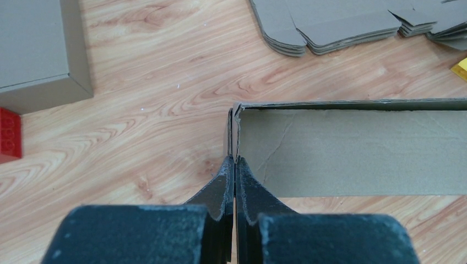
Someone behind the camera is looking at the red block at 7,135. Which way should they turn their head to see the blanks, right or left?
[A] right
[B] left
A
Suppose something hits the blanks on the side next to the red block at 7,135. Does the blanks move right or left in the image?
[A] right
[B] left
A
Ranked by vertical place in the image, with rank 1 nearest the top edge, which of the red block at 7,135 or the blanks has the lower-numbered rank?
[A] the blanks
[B] the red block
A
